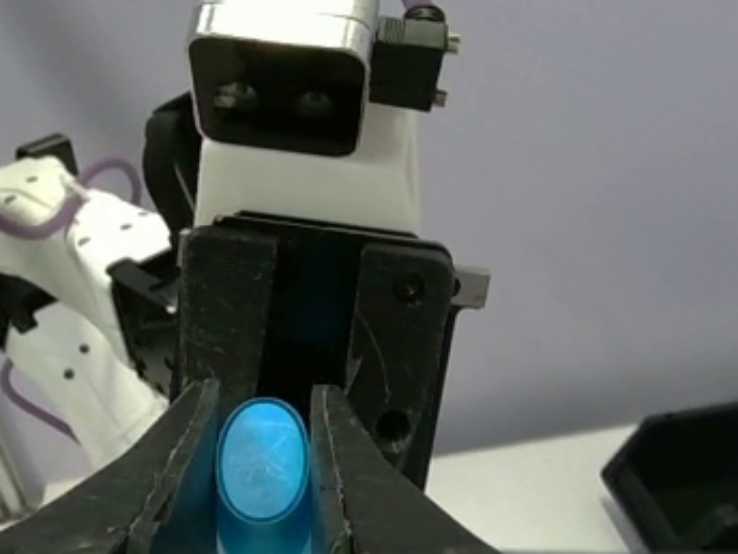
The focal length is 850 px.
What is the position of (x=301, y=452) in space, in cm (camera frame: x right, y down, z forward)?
(-1.0, 2.6, 12.6)

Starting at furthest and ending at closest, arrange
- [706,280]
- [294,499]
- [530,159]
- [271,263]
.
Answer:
[706,280] → [530,159] → [271,263] → [294,499]

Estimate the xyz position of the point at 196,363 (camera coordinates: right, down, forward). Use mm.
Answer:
(-39, 20, 189)

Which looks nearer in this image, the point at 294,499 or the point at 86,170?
the point at 294,499

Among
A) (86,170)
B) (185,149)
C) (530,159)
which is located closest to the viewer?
(185,149)

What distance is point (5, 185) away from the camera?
0.455 m

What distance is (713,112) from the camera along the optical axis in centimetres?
74.6

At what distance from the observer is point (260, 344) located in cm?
19.0

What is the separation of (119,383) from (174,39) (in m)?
0.291

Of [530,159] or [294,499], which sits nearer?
[294,499]

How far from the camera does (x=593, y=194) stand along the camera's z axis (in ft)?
2.504

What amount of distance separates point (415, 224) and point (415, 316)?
30 mm

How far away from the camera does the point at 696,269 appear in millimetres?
809

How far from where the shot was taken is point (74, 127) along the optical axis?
2.218 feet

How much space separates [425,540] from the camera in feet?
0.266

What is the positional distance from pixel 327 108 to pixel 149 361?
0.188m

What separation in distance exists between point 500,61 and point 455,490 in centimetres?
37.2

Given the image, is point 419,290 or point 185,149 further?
point 185,149

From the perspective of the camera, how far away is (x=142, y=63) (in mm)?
664

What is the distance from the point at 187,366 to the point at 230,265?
25mm

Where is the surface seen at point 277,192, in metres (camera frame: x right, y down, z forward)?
(-0.023, -0.021, 0.212)

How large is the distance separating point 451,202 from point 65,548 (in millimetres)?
689

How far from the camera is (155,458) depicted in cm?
10.2
